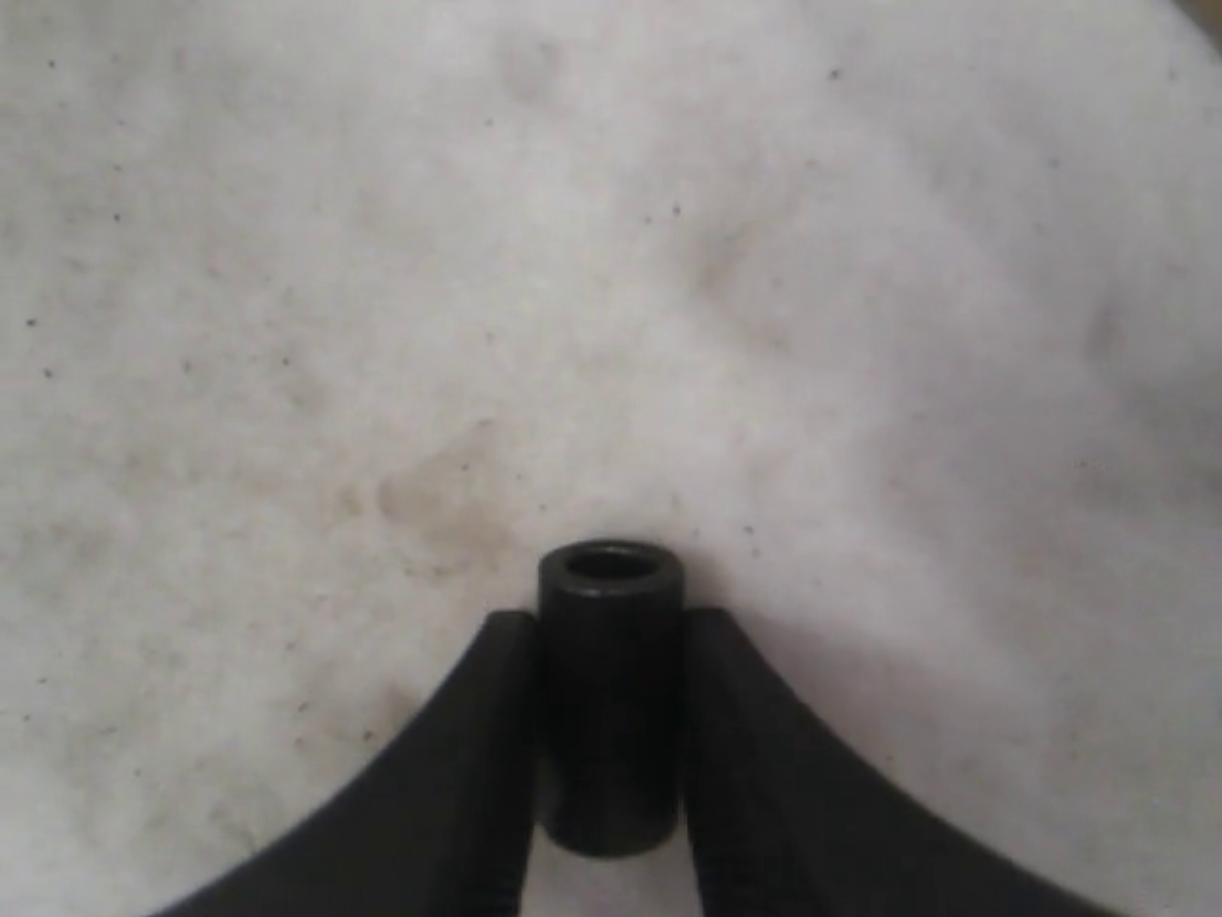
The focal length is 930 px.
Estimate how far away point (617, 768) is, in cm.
10.7
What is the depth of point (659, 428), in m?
0.118
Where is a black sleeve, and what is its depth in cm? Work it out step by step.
Location: (611, 728)
Edges: (611, 541), (611, 856)
Size in pixels = 856 − 541 = 315 px
Real size ≈ 3.6 cm
Distance = focal length × real size ÷ size in pixels = 930 × 3.6 ÷ 315 = 10.6 cm
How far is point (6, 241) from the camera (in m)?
0.133
